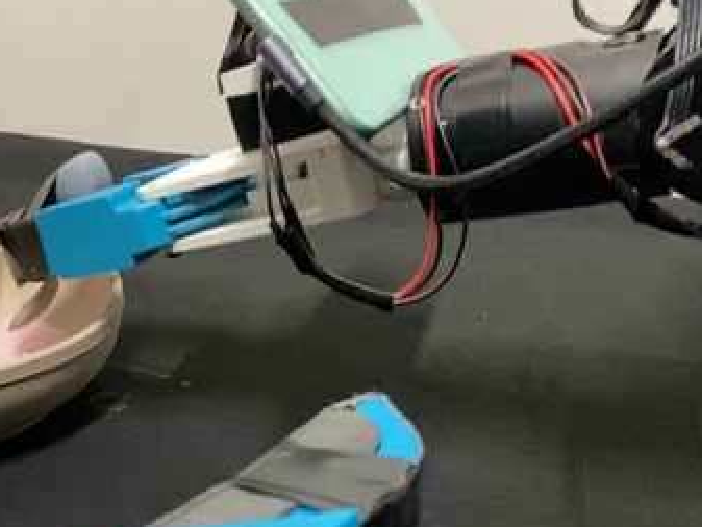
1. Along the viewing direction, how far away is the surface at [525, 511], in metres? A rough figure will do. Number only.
0.37
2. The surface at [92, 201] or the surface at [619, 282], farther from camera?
surface at [619, 282]
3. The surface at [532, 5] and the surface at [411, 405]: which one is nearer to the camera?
surface at [411, 405]
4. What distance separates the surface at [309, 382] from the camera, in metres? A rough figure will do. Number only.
0.45
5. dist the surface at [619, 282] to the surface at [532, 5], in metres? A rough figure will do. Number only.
0.23
